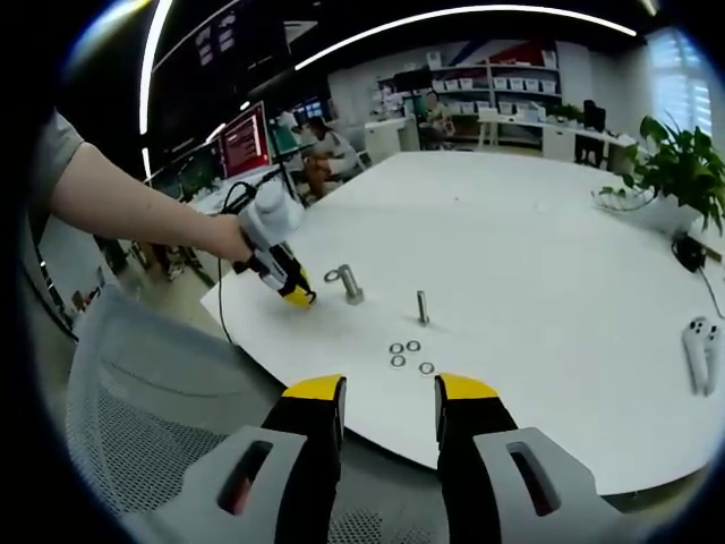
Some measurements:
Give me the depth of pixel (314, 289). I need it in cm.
44.7

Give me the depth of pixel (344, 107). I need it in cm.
450.4

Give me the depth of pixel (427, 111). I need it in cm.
342.8

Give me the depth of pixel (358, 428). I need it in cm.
23.2

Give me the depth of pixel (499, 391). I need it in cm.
22.8

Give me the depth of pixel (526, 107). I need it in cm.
327.1

